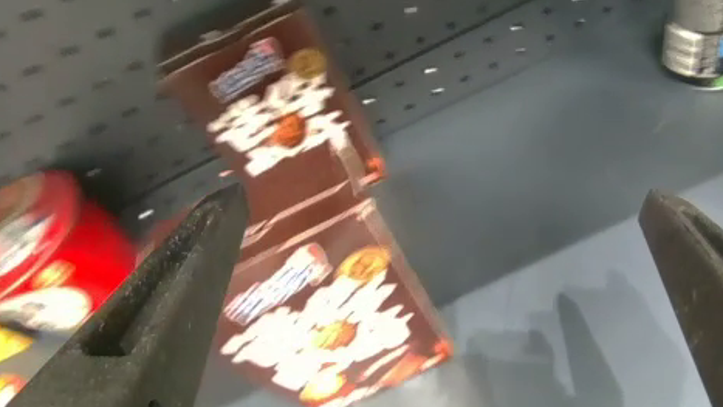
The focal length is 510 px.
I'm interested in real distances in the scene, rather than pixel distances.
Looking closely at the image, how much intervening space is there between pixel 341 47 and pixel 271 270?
22.4 centimetres

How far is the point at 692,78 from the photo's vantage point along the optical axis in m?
0.333

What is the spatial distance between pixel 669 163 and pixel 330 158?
0.793 ft

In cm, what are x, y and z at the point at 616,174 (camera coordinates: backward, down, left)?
(-32.5, -2.0, -16.7)

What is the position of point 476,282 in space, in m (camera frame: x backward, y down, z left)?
(-0.315, 0.049, -0.072)

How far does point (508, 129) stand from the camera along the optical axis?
1.254 ft

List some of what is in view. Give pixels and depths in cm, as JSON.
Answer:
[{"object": "red tin", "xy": [25, 257], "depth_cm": 31.1}]

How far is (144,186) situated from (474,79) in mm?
263

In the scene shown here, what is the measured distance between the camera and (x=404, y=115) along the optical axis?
415 millimetres

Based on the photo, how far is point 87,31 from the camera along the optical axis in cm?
31.2

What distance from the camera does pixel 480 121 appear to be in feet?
1.302

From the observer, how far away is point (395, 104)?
406 millimetres

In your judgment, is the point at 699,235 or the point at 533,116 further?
the point at 533,116

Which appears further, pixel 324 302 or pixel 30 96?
pixel 30 96

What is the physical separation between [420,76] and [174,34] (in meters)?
0.172

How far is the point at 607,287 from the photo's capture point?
0.283m

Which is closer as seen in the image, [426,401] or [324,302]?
[324,302]

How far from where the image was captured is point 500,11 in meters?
0.378
